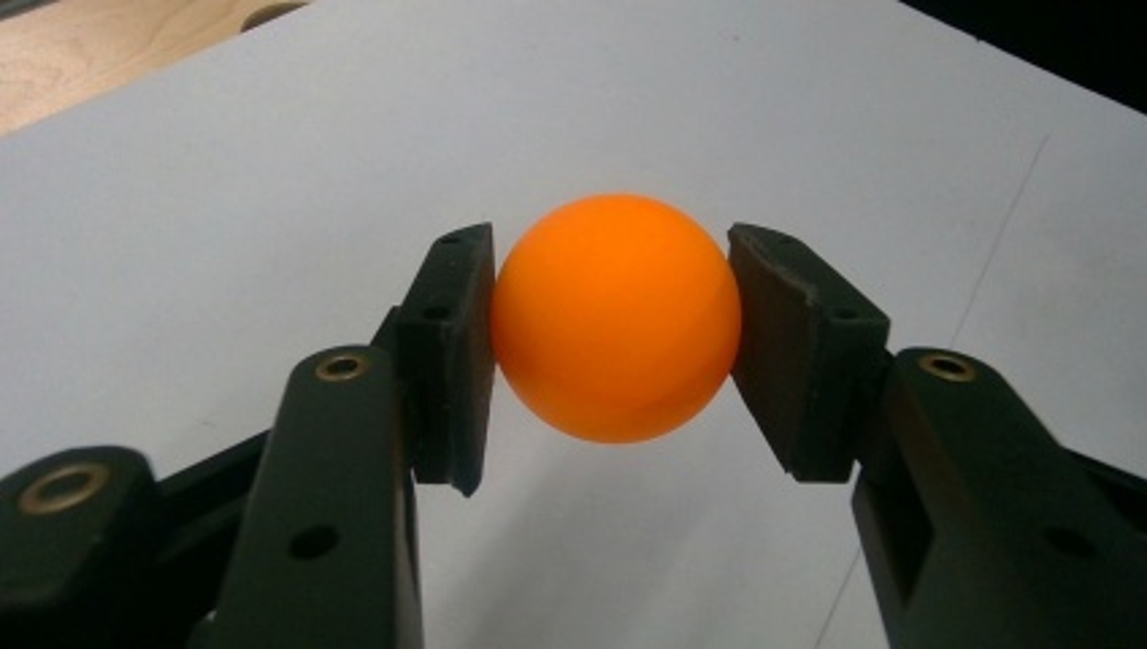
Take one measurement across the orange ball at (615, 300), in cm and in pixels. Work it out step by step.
Actual size ≈ 4.4 cm
Edge pixels: (615, 196), (615, 442)
Apparent size = 442 - 196 = 246 px
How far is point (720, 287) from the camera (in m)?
0.102
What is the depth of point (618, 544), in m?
0.153
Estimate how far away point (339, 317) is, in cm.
17.8
